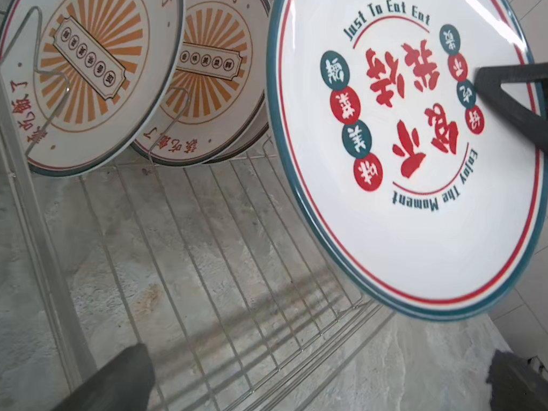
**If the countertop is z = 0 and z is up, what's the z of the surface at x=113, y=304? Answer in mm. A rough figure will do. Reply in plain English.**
Its height is 0 mm.

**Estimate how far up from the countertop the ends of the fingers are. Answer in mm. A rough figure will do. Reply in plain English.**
The drop is 202 mm.

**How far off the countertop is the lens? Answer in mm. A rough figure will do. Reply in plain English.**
The camera is at 278 mm.

